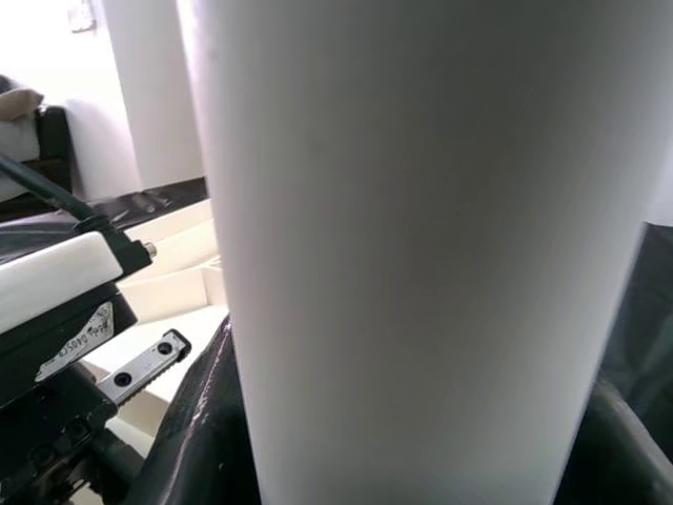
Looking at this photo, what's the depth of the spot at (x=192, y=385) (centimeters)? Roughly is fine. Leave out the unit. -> 6
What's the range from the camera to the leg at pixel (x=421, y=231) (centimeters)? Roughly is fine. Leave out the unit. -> 4
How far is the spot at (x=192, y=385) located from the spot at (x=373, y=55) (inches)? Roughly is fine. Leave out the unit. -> 2
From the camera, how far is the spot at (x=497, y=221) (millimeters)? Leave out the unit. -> 42
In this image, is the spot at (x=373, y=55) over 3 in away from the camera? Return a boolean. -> false
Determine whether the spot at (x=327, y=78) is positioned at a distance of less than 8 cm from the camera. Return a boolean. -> true
